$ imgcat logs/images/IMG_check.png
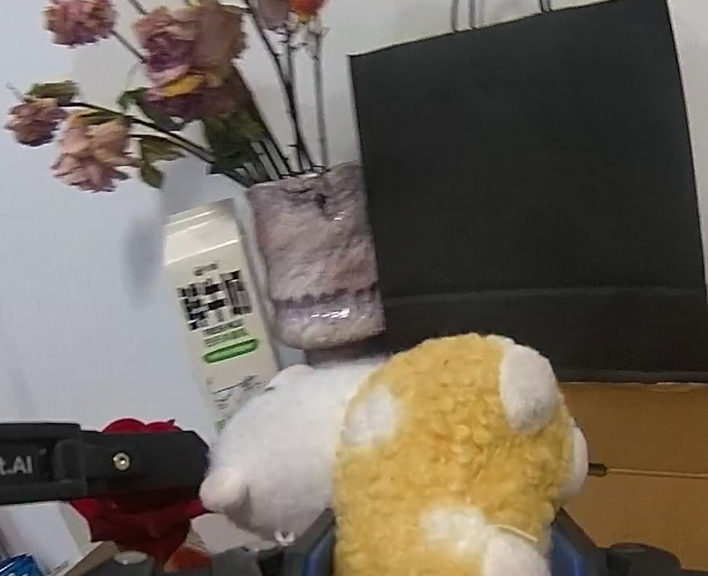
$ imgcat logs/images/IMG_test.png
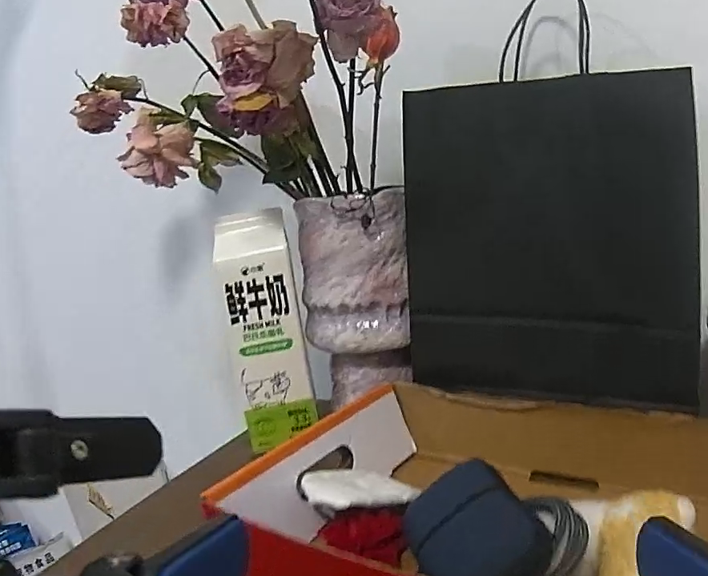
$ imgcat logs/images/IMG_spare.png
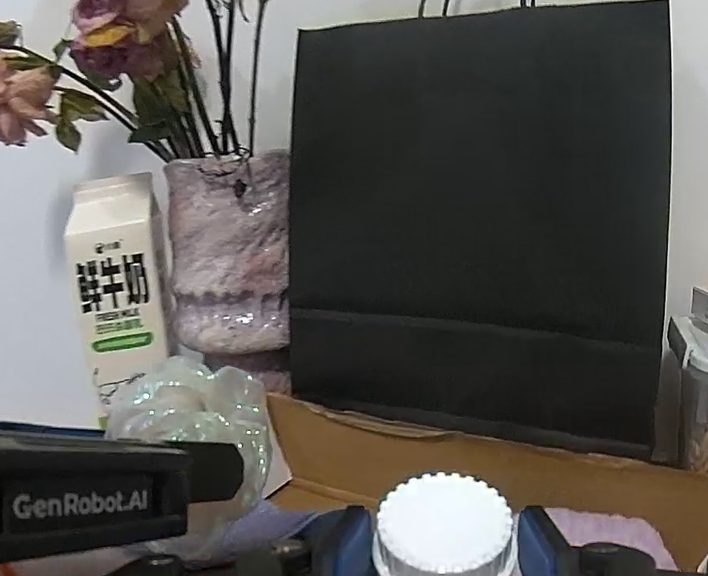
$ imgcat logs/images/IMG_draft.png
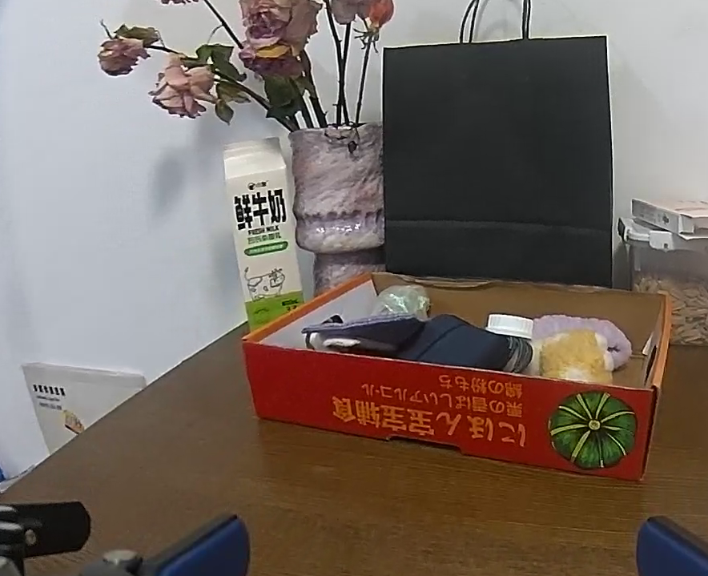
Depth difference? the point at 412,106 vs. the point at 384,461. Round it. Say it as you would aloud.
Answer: twenty-two centimetres
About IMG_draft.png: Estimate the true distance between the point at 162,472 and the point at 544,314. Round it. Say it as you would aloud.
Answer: thirty-nine centimetres
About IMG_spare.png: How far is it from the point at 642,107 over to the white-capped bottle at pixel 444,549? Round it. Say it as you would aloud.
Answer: twenty-six centimetres
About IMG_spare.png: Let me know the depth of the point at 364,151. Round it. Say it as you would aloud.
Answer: thirty-eight centimetres
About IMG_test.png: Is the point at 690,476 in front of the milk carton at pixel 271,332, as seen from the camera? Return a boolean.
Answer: true
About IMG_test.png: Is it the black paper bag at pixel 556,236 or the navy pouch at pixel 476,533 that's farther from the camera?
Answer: the black paper bag
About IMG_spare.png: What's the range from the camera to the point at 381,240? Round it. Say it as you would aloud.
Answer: thirty-nine centimetres
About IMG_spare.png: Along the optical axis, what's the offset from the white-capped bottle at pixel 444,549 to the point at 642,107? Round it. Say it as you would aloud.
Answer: sixteen centimetres
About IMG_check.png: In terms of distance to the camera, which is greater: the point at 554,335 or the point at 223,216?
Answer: the point at 223,216
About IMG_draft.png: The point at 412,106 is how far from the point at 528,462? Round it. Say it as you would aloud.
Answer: forty-one centimetres
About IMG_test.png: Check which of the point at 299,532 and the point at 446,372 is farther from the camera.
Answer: the point at 446,372
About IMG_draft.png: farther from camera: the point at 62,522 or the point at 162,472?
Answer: the point at 162,472
